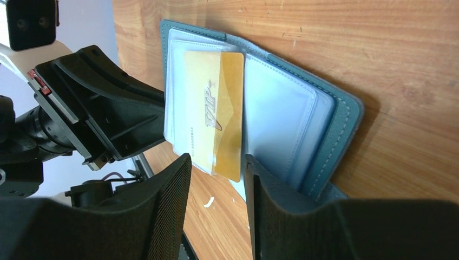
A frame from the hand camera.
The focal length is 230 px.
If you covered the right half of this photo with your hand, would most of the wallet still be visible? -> no
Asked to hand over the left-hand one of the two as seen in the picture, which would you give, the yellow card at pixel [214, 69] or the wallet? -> the yellow card
